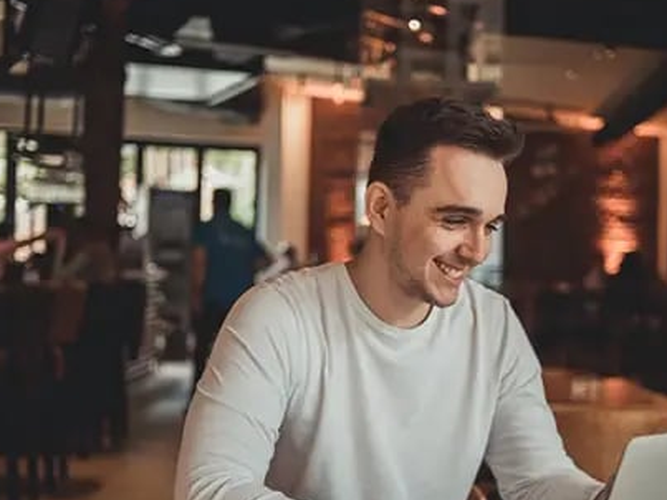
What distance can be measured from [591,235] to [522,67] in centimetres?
385

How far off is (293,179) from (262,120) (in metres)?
0.89

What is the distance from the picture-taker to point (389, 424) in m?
1.64

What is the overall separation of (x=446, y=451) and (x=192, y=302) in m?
6.49

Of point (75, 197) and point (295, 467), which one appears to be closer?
point (295, 467)

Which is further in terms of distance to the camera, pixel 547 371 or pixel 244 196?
pixel 244 196

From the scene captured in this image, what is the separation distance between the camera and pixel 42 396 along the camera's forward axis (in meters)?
5.52

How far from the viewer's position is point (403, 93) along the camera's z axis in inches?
414

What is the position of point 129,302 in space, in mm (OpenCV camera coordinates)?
(-1358, 349, 7559)

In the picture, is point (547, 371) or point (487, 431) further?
point (547, 371)

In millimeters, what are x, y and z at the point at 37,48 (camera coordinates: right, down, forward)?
(-2174, -1478, 8382)

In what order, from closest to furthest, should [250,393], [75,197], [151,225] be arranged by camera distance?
[250,393]
[75,197]
[151,225]

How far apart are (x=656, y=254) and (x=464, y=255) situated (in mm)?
14938

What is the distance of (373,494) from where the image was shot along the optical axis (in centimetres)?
164

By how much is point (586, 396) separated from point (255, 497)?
190 cm

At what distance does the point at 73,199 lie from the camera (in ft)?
34.5

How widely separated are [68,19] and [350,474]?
24.1 ft

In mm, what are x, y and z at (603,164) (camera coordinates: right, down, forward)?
(3864, -1223, 15860)

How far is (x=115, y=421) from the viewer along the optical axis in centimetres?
728

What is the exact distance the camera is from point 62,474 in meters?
5.98

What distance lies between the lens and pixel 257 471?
1.48 metres

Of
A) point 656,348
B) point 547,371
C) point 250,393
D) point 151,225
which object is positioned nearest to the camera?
point 250,393

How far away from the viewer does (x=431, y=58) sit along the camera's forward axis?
10156 mm
